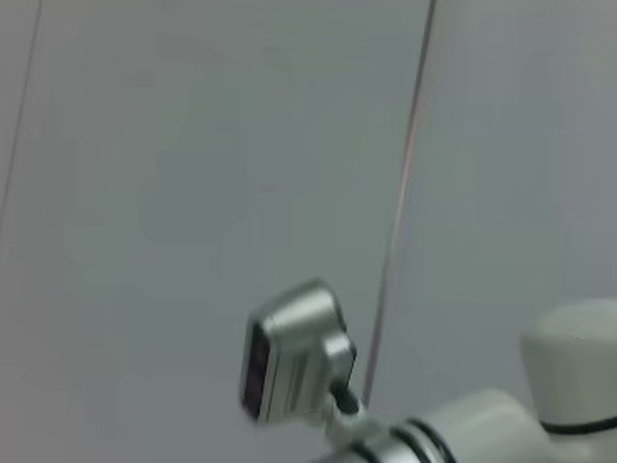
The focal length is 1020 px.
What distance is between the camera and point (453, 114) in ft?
2.640

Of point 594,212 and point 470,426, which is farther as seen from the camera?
point 594,212

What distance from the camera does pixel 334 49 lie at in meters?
0.837

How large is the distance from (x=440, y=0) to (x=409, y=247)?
0.639ft

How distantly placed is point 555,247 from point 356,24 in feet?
0.782

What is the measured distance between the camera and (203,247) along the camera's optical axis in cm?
84.8

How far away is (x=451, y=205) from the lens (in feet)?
2.614

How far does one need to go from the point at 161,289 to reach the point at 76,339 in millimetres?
90

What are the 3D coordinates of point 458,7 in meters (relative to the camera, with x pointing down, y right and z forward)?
(-0.173, 0.116, 0.814)

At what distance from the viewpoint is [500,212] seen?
2.579 feet

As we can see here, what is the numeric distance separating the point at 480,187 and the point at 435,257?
6.3cm

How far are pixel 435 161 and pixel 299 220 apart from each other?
0.117 metres

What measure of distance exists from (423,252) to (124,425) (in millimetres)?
289

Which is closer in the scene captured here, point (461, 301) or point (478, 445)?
point (478, 445)

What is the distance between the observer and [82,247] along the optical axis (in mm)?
878

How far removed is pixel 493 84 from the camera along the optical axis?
79.9 centimetres

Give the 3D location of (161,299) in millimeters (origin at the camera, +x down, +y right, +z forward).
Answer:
(57, -123, 852)

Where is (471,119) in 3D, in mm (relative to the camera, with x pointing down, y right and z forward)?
(-85, 125, 800)

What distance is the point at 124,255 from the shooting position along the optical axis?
86.6 cm

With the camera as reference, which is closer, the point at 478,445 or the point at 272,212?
the point at 478,445

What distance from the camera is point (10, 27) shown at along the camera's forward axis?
922 millimetres
